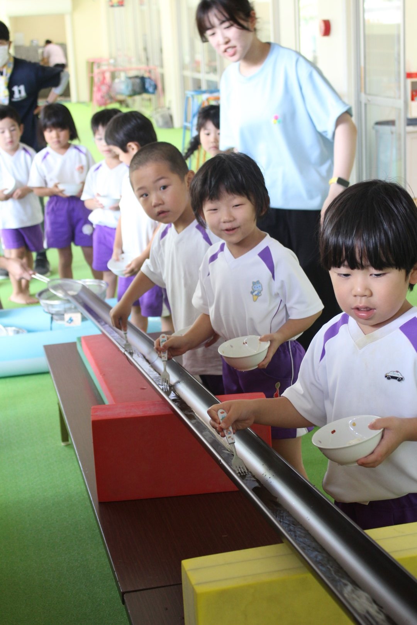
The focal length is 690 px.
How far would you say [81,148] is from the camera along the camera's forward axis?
4570 mm

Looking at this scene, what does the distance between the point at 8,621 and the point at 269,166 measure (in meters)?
1.79

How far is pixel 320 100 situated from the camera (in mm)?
2523

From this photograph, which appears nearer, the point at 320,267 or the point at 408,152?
the point at 320,267

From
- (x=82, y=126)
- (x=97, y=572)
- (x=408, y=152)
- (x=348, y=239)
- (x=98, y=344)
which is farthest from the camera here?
(x=82, y=126)

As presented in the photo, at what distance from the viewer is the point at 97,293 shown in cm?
353

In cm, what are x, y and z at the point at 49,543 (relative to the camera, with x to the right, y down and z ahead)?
(-48, 69, 206)

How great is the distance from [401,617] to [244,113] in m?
2.23

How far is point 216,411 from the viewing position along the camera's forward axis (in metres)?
1.20

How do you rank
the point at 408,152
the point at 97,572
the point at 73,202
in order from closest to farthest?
the point at 97,572, the point at 73,202, the point at 408,152

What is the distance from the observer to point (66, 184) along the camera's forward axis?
4.28 meters

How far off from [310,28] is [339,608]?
610 cm

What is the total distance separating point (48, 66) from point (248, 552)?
5.15m

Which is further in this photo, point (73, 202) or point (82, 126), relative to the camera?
point (82, 126)

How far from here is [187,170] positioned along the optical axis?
7.72 ft

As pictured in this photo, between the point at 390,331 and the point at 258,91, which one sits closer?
the point at 390,331

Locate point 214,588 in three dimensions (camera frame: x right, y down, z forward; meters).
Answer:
(0.01, 0.32, 0.80)

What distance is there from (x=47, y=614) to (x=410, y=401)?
1137mm

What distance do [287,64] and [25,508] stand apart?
182cm

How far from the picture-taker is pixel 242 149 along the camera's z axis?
271 cm

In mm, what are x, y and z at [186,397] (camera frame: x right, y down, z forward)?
(-44, 172, 1390)

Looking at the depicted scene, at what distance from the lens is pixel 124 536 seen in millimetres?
1288

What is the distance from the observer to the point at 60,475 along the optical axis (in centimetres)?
248
